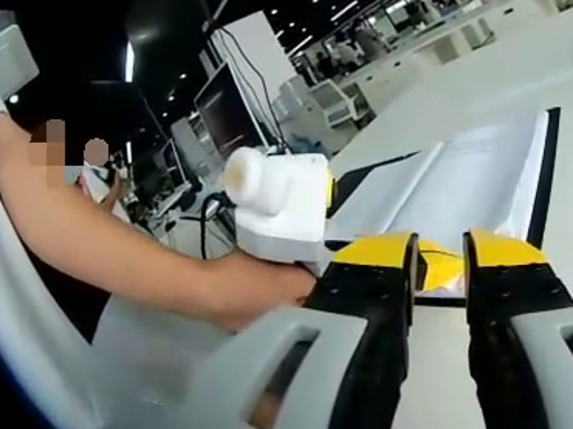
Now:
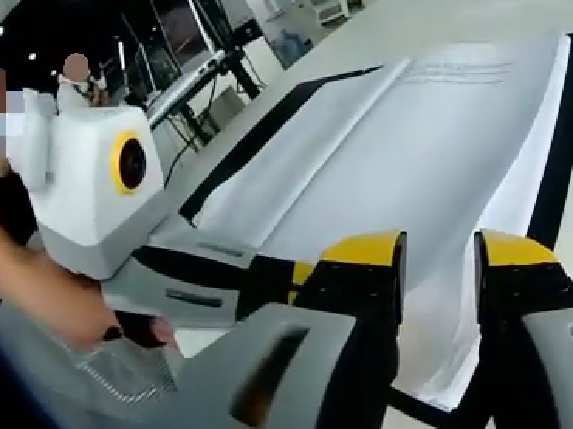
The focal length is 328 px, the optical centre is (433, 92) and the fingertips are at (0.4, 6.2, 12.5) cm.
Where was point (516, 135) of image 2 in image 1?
[508, 188]
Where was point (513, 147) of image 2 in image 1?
[507, 198]
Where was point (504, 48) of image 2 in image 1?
[497, 127]
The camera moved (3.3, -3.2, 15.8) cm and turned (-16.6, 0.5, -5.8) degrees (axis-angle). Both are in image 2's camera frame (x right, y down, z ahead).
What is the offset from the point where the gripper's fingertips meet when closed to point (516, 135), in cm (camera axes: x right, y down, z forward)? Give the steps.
Match in image 1: (508, 188)
Lens distortion: too large to triangulate
Depth by eye ≈ 20.5 cm
Right of the camera ≈ 5.3 cm
Down from the camera ≈ 2.8 cm
From the fingertips = (right, down, depth) − fingertips = (5.3, 2.8, 20.5) − (0.4, 6.2, 12.5) = (4.9, -3.4, 8.0) cm
Between the fingers? no
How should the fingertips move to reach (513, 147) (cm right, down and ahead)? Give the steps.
Match in image 1: (507, 198)
Lens distortion: too large to triangulate
Depth by eye ≈ 19.7 cm
Right of the camera ≈ 4.9 cm
Down from the camera ≈ 3.5 cm
From the fingertips = (right, down, depth) − fingertips = (4.9, 3.5, 19.7) − (0.4, 6.2, 12.5) = (4.5, -2.7, 7.2) cm
Between the fingers? no
